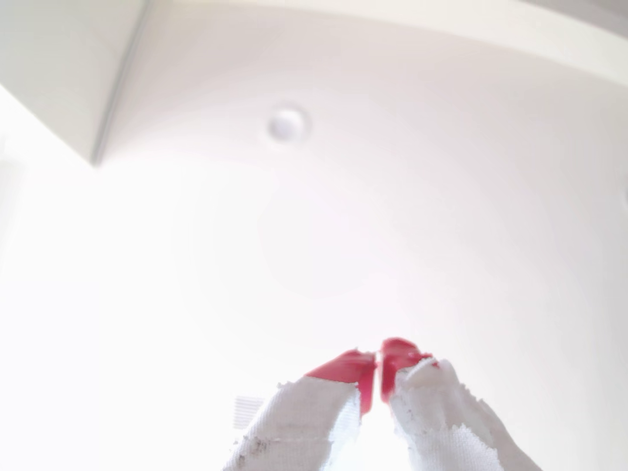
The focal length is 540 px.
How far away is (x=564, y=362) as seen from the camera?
0.62 meters

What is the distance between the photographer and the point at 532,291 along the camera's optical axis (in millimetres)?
630

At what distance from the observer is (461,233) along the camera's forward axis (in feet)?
2.08

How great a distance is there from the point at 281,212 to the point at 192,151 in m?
0.14

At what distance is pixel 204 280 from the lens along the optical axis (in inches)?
24.94

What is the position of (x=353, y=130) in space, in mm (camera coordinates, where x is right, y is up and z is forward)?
(47, 128, 644)

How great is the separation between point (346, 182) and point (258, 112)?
138mm

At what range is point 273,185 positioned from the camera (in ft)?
2.10

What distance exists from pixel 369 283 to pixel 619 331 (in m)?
0.36

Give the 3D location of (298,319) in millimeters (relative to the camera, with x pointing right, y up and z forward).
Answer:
(-19, -98, 627)

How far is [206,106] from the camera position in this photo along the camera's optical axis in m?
0.65

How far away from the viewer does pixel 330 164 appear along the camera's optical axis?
641 mm

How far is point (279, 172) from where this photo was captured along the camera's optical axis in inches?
25.22

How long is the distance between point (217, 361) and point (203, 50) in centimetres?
39.6

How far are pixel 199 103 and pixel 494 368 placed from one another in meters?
0.50

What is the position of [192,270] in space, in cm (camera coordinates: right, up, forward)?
(-14.7, -4.2, 63.5)

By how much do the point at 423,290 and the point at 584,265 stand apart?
0.741 ft

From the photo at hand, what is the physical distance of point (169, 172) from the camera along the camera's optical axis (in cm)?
64.4
